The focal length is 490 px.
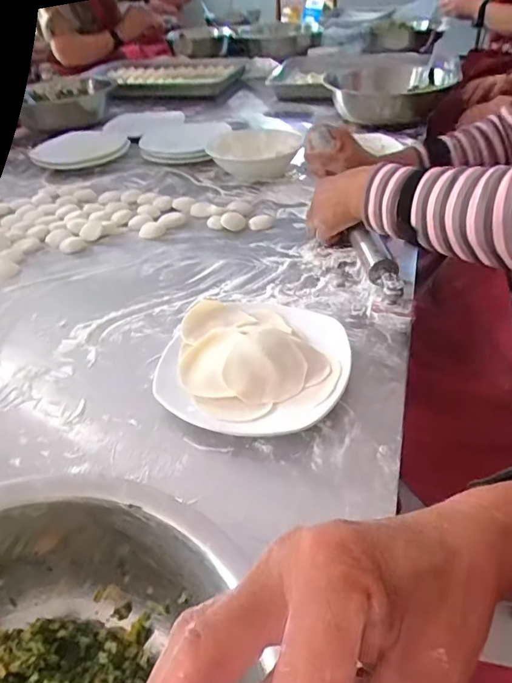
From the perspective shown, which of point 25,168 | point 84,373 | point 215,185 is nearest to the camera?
point 84,373

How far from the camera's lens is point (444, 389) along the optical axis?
626 millimetres

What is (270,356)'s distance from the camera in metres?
0.453

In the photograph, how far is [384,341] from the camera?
515mm

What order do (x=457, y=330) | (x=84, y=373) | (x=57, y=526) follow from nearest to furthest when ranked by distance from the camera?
(x=57, y=526)
(x=84, y=373)
(x=457, y=330)

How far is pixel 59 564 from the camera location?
0.311m

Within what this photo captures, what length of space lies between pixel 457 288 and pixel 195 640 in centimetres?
61.0

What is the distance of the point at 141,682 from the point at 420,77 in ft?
4.348

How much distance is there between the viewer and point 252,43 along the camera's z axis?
6.346 feet

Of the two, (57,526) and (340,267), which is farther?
(340,267)

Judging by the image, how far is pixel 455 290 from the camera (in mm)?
663

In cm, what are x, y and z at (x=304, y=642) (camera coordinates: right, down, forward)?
(1.3, 8.3, 13.5)

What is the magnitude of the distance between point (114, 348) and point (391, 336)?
0.986 ft

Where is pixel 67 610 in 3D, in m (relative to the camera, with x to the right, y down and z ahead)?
(-0.123, 0.175, 0.317)

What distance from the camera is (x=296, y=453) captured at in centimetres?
41.1

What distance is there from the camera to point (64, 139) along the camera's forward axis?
1.103 meters

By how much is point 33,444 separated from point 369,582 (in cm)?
37.1

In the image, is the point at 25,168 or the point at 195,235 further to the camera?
the point at 25,168

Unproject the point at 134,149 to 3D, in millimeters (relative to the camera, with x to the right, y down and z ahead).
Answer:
(-264, -418, 1062)

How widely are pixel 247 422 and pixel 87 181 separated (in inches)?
28.94

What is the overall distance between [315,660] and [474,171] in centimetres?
42.6

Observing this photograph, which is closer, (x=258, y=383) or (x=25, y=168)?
(x=258, y=383)

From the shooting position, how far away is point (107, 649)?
284mm
